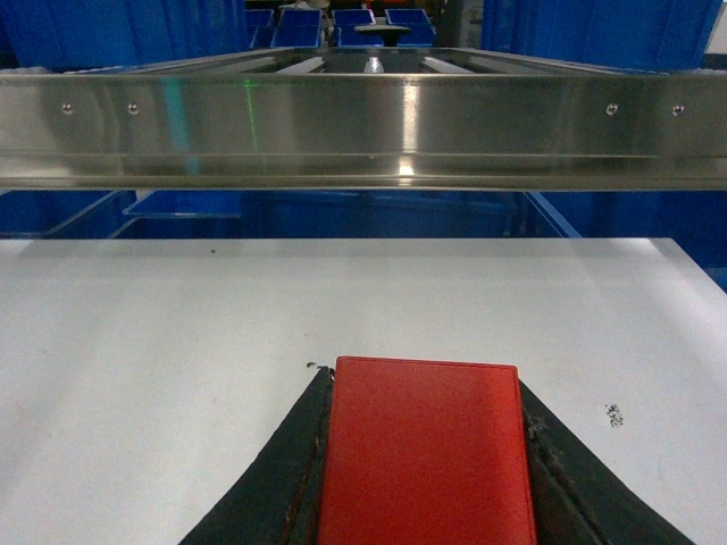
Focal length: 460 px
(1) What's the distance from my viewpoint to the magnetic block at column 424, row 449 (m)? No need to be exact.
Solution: The depth is 0.07 m.
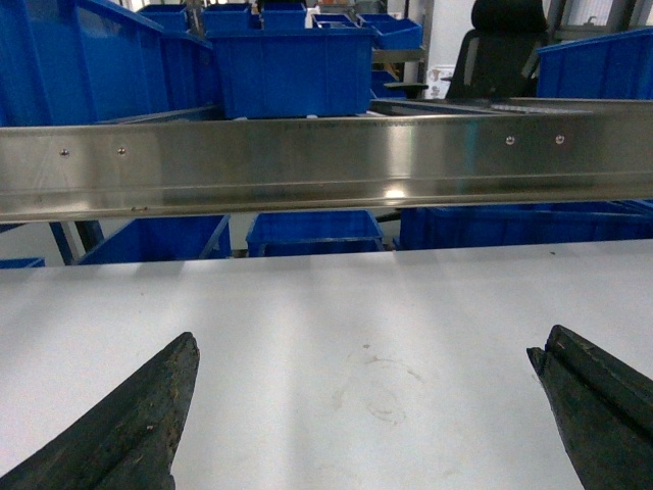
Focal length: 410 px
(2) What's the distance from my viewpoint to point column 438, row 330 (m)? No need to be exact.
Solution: The depth is 0.41 m.
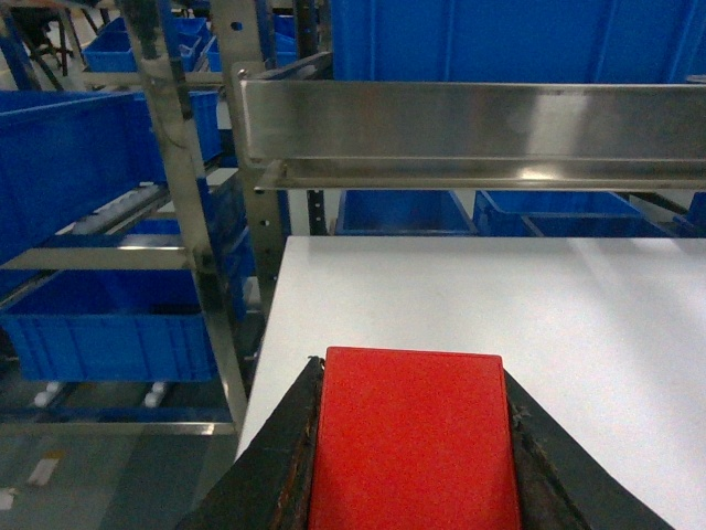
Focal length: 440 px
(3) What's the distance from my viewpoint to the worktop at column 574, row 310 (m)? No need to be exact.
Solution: The depth is 0.43 m.
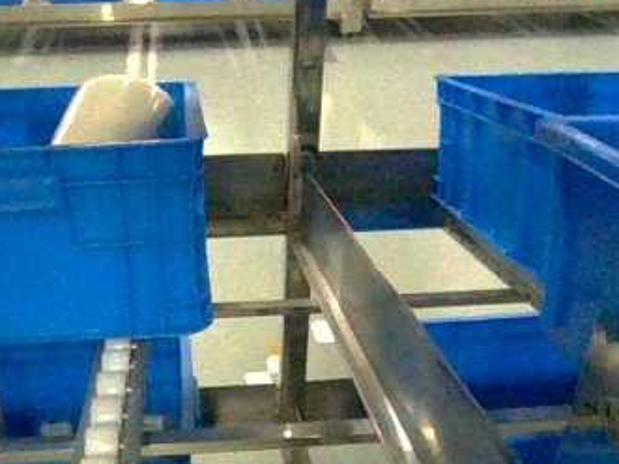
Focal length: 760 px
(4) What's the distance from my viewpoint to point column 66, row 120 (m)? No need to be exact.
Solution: The depth is 0.77 m.
